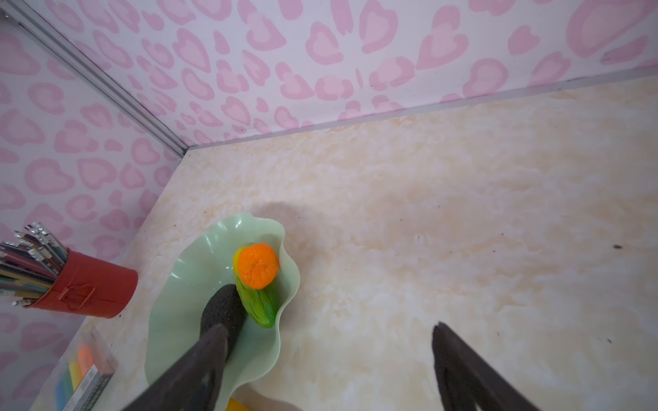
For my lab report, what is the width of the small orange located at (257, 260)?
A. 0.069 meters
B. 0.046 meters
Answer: B
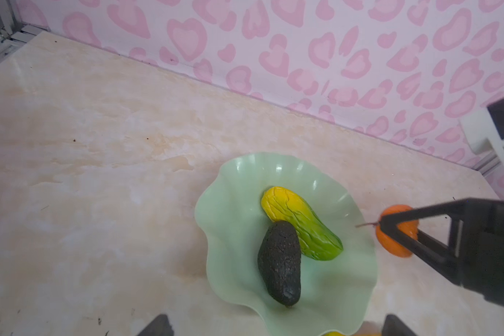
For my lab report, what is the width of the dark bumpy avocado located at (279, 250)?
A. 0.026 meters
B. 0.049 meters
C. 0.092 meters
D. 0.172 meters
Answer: B
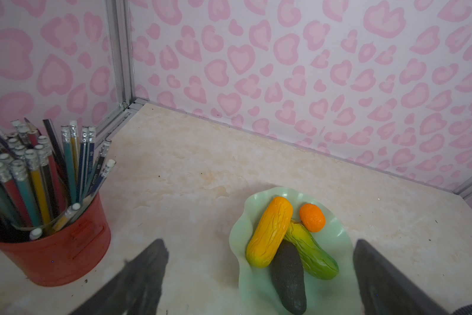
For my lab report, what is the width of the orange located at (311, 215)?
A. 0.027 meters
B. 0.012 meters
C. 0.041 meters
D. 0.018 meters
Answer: C
